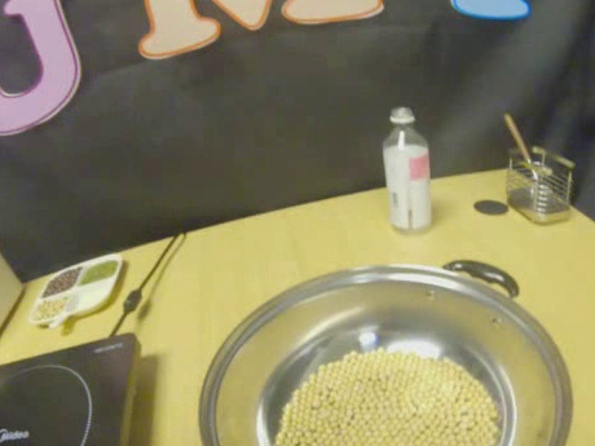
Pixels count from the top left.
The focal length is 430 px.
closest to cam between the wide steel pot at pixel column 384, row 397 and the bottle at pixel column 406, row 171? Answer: The wide steel pot.
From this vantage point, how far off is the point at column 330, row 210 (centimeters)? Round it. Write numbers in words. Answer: Seventy centimetres.
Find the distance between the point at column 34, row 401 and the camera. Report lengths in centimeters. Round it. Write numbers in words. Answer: Thirty-two centimetres.
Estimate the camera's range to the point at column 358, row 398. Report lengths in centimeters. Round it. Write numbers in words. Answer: Thirty-four centimetres.
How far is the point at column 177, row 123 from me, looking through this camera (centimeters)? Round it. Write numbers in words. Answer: Sixty-three centimetres.
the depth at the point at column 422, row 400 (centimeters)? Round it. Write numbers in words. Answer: Thirty-two centimetres.
